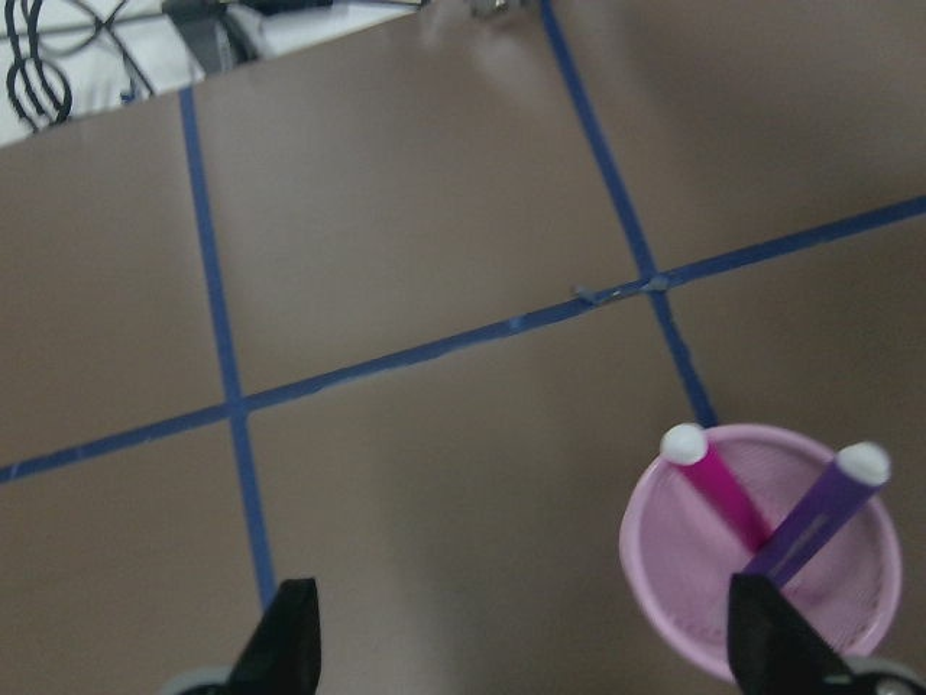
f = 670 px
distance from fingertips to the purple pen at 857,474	16.5 cm.
